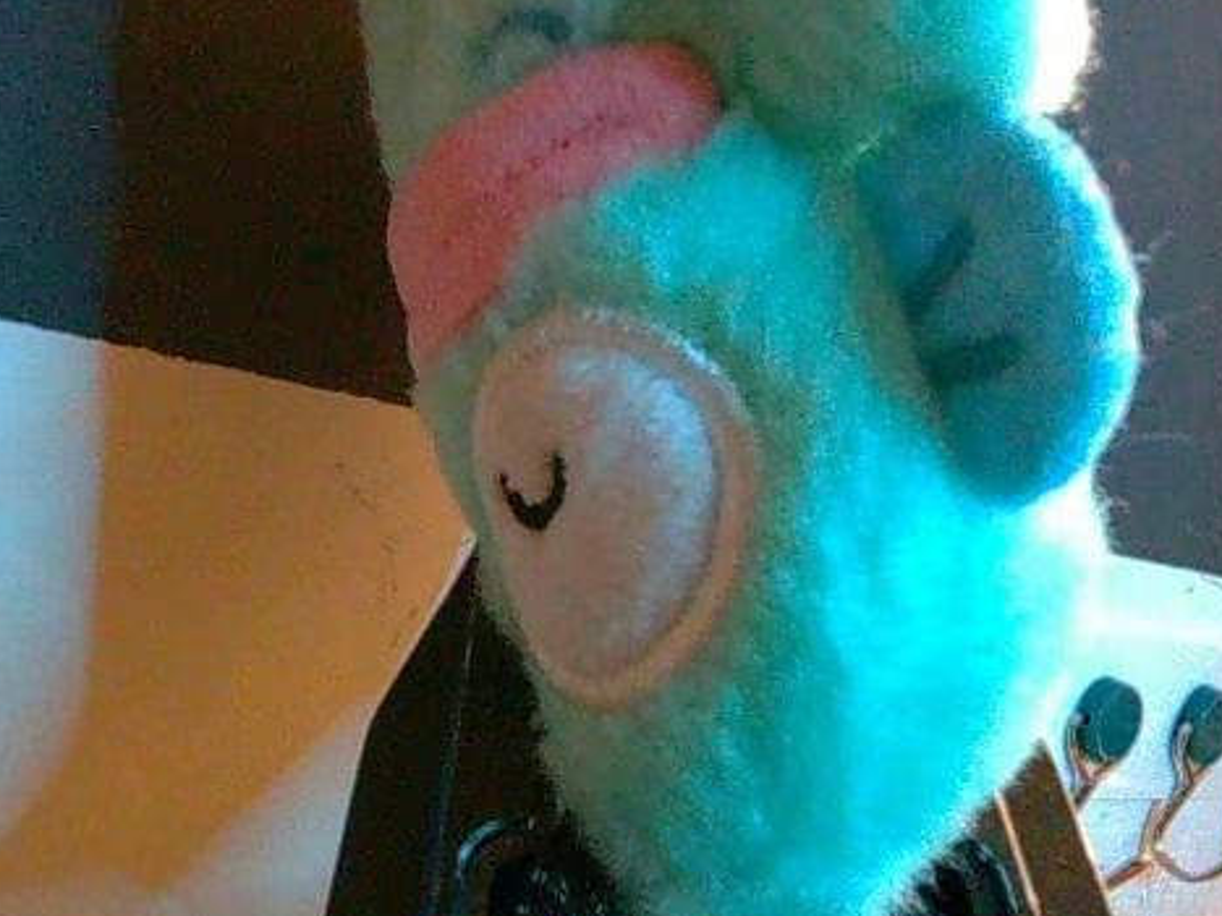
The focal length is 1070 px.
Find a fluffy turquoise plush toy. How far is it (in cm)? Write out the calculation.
Position in the image: (754, 396)
Edges: (416, 397), (1137, 279)
Apparent span = √((1137 − 416)² + (397 − 279)²) = 731 px
True span ≈ 4.1 cm
Distance = focal length × true span / apparent span = 1070 × 4.1 / 731 = 6.0 cm
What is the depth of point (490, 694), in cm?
7.0
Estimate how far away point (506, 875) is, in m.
0.062
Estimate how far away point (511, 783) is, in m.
0.065
